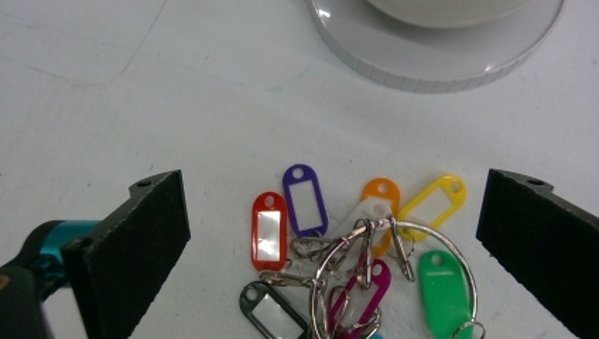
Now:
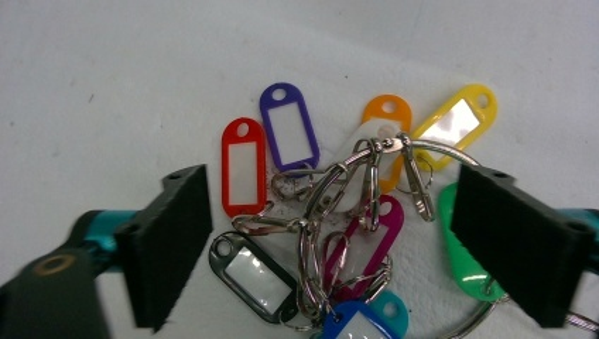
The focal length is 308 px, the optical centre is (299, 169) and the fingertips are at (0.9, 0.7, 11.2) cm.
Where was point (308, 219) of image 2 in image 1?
[318, 279]
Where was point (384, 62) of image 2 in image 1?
[381, 151]
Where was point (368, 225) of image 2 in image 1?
[363, 283]
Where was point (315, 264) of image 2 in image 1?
[322, 312]
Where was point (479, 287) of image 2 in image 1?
[448, 335]
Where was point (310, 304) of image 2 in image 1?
out of view
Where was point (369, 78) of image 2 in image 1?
[368, 163]
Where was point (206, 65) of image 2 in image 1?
[242, 146]
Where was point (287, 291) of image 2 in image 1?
[300, 332]
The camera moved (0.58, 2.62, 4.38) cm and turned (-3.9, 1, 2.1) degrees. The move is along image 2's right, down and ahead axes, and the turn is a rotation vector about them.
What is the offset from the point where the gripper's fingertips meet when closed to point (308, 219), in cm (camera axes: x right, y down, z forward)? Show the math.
Same point in image 1: (318, 279)
Lens distortion: small
With the camera's turn undone = (318, 279) rotated by (3.9, -1, -2.1) degrees = (316, 255)
Parallax in y = 255 - 219 = 36 px
Pixels from centre = 255 - 169 = 86 px
Depth = (focal length × move down - pixels from centre × move ahead) / parallax = (308 × 2.62 - 86 × 4.38) / 36 = (806.96 - 376.68) / 36 = 430.28 / 36 = 12.0 cm
Right of the camera = (x - centre x) × depth / focal length = (308 - 299) × 12.0 / 308 = 0.4 cm
Down from the camera = (y - centre y) × depth / focal length = (219 - 169) × 12.0 / 308 = 1.9 cm
Offset = (right, down, depth) - fingertips = (0.4, 1.9, 12.0) - (0.9, 0.7, 11.2) = (-0.5, 1.2, 0.8) cm
Between the fingers? maybe
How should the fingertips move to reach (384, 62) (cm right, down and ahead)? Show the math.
Same point in image 1: (381, 151)
Lens distortion: small
With the camera's turn undone = (381, 151) rotated by (3.9, -1, -2.1) degrees = (375, 127)
Parallax in y = 127 - 62 = 65 px
Pixels from centre = 127 - 169 = -42 px
Depth = (focal length × move down - pixels from centre × move ahead) / parallax = (308 × 2.62 - (-42) × 4.38) / 65 = (806.96 - (-183.96)) / 65 = 990.92 / 65 = 15.2 cm
Right of the camera = (x - centre x) × depth / focal length = (384 - 299) × 15.2 / 308 = 4.2 cm
Down from the camera = (y - centre y) × depth / focal length = (62 - 169) × 15.2 / 308 = -5.3 cm
Offset = (right, down, depth) - fingertips = (4.2, -5.3, 15.2) - (0.9, 0.7, 11.2) = (3.3, -6.0, 4.0) cm
Between the fingers? no
